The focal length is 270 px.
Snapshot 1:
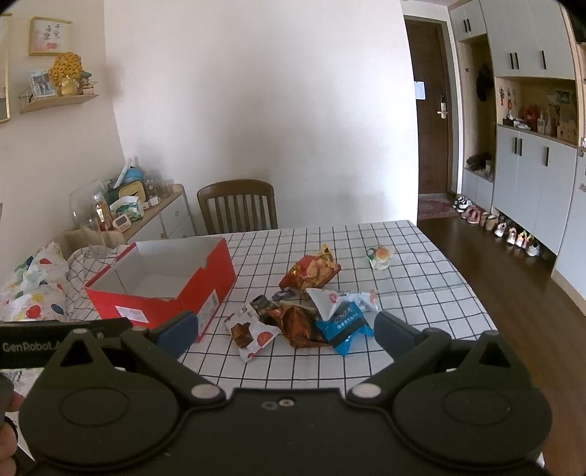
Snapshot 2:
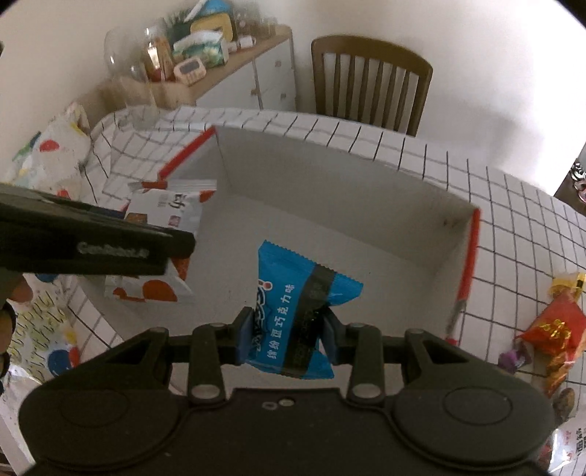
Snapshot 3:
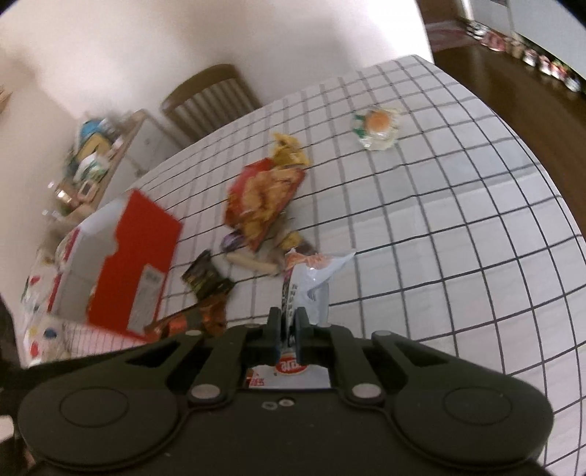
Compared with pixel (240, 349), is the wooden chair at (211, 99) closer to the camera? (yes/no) no
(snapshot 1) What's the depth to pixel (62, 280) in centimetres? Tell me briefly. Along the camera's viewing axis, pixel (62, 280) is 61.3 cm out.
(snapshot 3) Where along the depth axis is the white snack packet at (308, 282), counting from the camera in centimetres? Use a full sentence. Relative to the camera, the white snack packet at (308, 282) sits at a depth of 12.7 cm.
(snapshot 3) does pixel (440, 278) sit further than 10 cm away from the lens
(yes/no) yes
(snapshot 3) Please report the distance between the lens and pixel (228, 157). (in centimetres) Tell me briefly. The z-distance from the camera to pixel (228, 157) is 45.0 cm.
